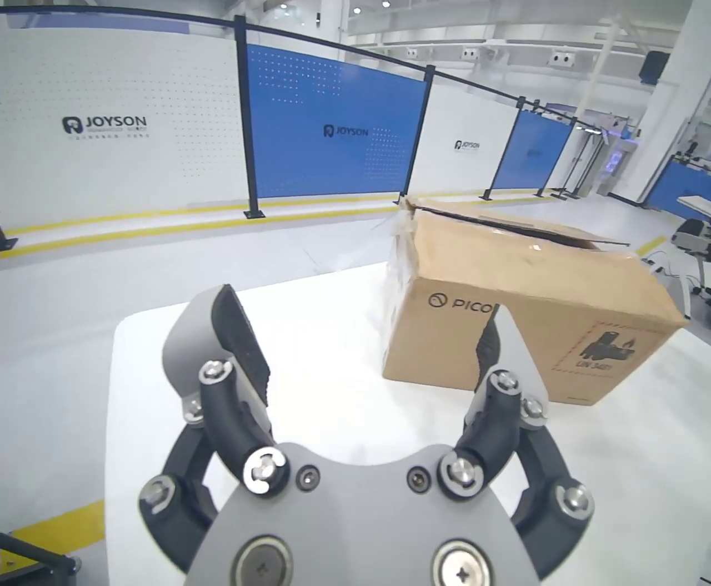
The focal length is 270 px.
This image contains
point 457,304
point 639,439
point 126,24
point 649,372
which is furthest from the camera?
point 126,24

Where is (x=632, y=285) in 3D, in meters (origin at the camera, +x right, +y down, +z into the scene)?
(0.318, -0.009, 0.293)

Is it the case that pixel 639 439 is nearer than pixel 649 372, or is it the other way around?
pixel 639 439

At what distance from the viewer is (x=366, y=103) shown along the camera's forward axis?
2003 mm

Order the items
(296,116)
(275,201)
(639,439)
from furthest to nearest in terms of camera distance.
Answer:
1. (275,201)
2. (296,116)
3. (639,439)

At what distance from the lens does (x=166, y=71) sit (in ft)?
4.402

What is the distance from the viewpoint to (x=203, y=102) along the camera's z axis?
1.512 metres

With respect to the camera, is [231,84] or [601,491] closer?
[601,491]

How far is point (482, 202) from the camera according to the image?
10.756ft

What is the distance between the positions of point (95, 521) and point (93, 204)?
176.2 cm

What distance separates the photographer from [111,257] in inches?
54.46

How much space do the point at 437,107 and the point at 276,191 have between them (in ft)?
5.298

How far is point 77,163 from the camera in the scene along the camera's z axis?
53.70 inches

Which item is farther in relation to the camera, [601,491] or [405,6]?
[405,6]

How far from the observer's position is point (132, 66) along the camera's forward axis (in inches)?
49.34

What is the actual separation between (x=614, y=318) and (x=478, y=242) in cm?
15.5

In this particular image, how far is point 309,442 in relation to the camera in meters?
0.273

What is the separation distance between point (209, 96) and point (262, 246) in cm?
93.4

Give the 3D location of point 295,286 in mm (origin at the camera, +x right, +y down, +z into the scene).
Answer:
(-118, -11, 468)

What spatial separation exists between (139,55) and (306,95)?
950 millimetres

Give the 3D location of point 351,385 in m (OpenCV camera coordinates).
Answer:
(-0.014, 0.117, 0.334)

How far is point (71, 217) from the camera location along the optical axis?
1492 millimetres

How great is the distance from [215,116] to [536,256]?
78.76 inches
